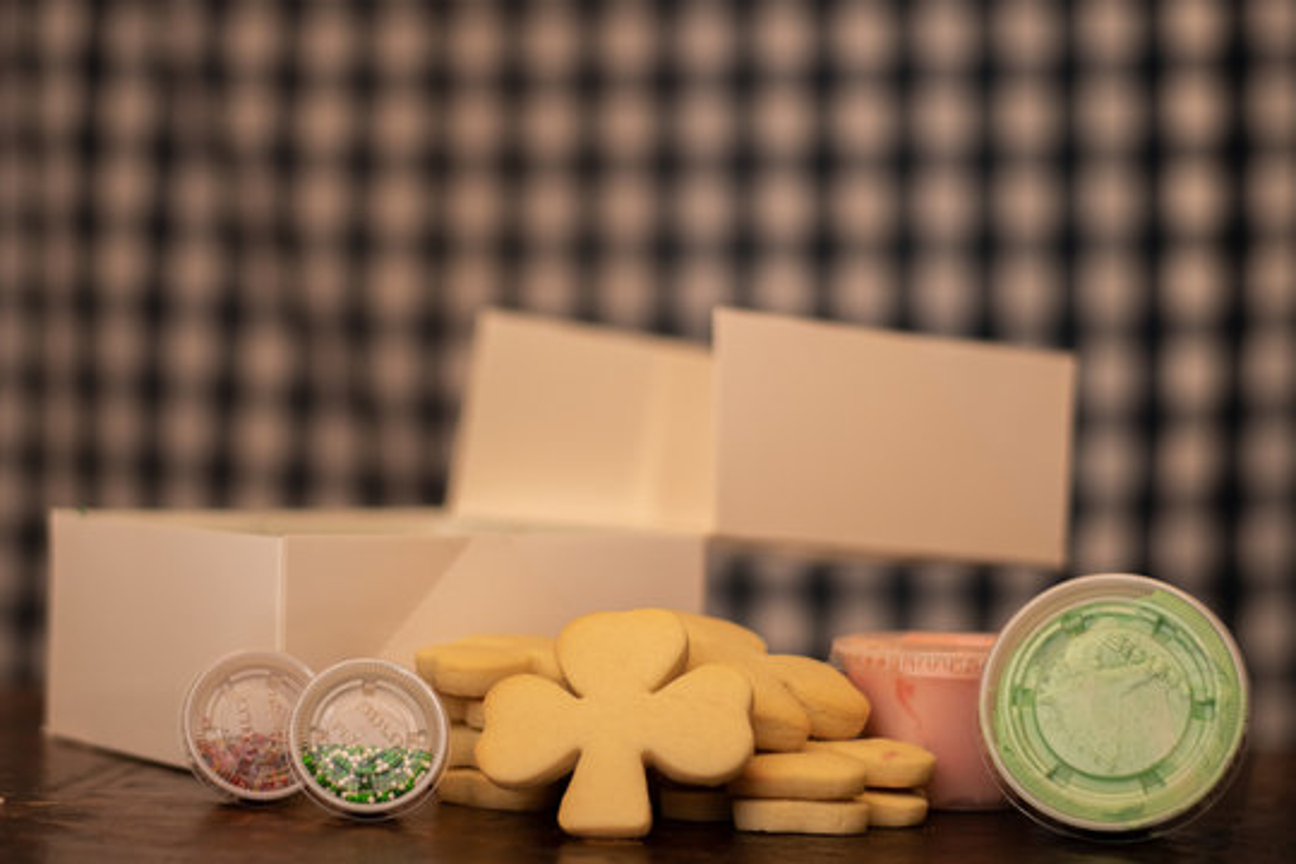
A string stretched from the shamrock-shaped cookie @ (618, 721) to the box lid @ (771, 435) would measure 18.6 centimetres.
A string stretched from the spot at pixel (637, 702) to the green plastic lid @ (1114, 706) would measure 13.2 centimetres.
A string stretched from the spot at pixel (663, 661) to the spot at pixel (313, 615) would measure 11.4 centimetres.
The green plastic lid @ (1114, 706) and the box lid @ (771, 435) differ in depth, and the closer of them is the green plastic lid.
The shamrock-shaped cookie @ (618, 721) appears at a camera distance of 63.1 centimetres.
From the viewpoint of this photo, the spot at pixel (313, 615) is 69.2 centimetres away.
